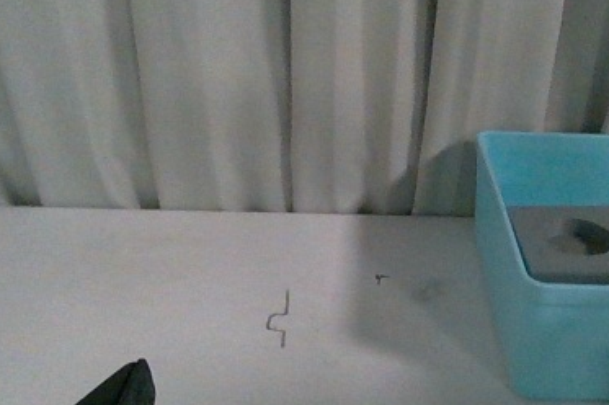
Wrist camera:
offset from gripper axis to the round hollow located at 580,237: right 169 mm and down 181 mm
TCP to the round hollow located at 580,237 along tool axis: 347 mm
